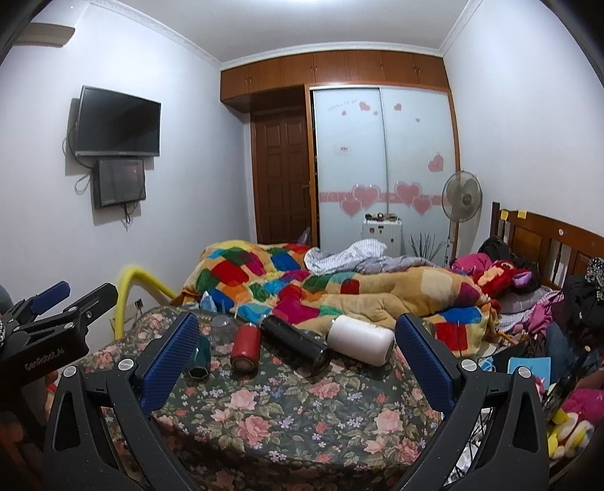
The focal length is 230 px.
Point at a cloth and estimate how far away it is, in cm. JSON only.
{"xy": [319, 263], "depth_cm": 124.0}
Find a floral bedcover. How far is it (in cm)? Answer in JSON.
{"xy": [349, 426], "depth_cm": 30.4}
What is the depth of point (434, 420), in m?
0.31
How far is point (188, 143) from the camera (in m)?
1.84
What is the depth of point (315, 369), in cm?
43.1
